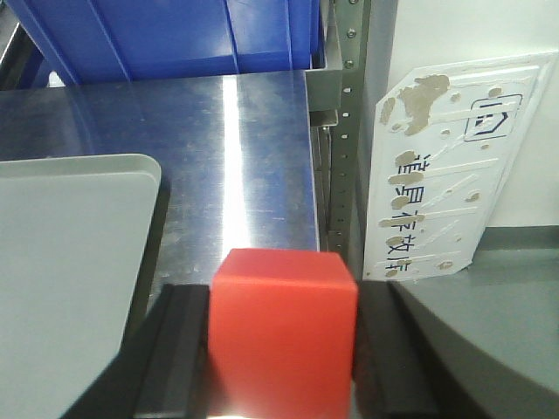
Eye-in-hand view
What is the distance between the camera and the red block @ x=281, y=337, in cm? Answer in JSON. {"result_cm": 9.3}
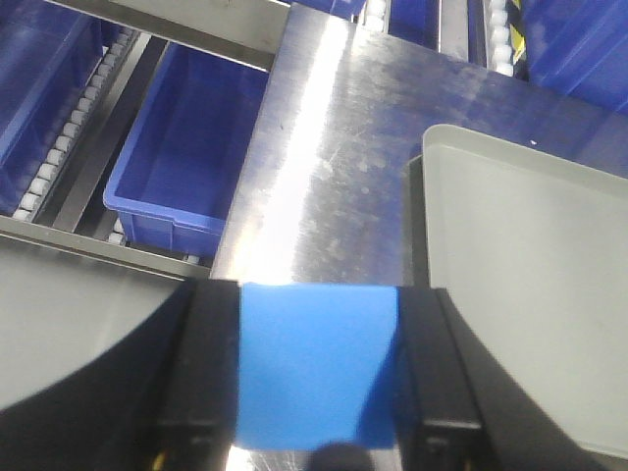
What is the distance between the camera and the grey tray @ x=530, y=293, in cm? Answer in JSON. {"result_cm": 33.1}
